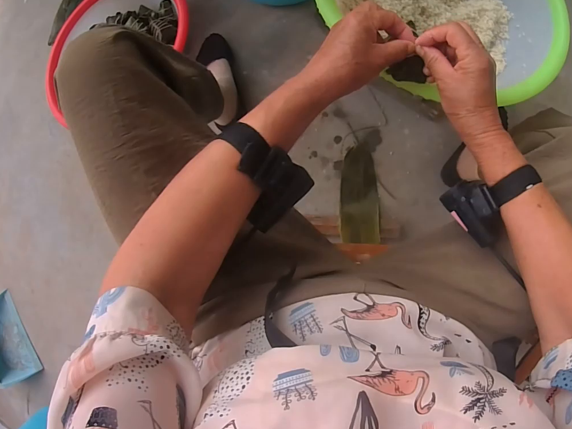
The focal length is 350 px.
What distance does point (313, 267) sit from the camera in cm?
37.9

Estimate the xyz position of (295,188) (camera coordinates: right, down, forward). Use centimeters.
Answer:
(0.8, -2.5, 33.6)

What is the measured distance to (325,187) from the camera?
2.557 ft

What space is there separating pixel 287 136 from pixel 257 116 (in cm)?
3.0

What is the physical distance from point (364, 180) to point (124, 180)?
56.6 centimetres

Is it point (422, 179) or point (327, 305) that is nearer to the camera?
point (327, 305)

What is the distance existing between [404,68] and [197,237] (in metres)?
0.27

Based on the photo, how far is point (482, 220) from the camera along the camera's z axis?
30.1 cm

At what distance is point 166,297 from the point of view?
24.3cm

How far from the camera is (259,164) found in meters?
0.28

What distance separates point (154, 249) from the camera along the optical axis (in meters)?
0.23

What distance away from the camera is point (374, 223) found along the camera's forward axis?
2.410 feet

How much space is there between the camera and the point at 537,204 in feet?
0.84

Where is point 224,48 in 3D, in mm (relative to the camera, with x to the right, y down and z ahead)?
(-160, -377, 738)

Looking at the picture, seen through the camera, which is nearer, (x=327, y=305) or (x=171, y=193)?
(x=171, y=193)

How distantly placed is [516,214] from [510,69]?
349mm

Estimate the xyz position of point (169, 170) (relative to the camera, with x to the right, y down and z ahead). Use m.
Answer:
(-0.109, -0.042, 0.311)

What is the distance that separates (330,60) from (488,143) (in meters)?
0.17

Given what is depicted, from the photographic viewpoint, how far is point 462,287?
1.086ft

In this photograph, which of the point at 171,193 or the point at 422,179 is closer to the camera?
the point at 171,193

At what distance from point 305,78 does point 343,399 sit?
24.7 cm
